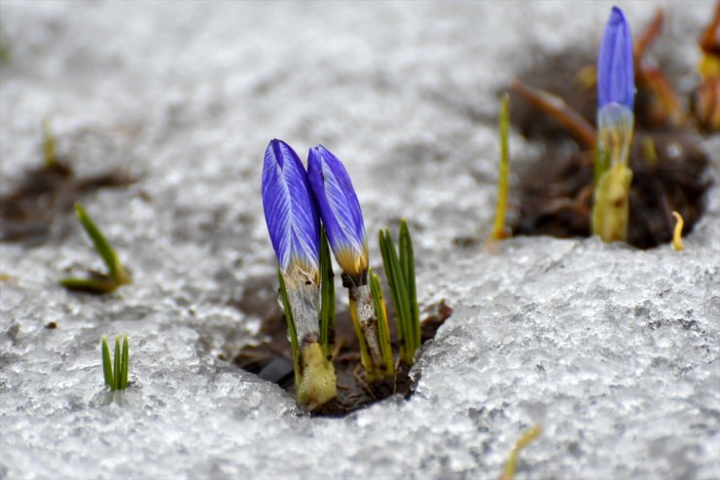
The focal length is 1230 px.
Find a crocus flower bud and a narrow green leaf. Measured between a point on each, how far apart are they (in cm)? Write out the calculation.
Crocus flower bud: pixel (613, 129), depth: about 38.7 cm
Narrow green leaf: pixel (503, 171), depth: about 40.2 cm
Gap in the image plane: about 3.5 cm
Depth gap = 40.2 - 38.7 = 1.5 cm
Total distance = sqrt(gap in the image plane^2 + depth gap^2) = sqrt(3.5^2 + 1.5^2) = 3.8 cm
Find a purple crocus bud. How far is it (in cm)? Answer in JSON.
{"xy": [290, 211], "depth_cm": 32.7}
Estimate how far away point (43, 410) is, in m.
0.339
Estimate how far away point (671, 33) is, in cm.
53.3
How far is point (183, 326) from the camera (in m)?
0.385
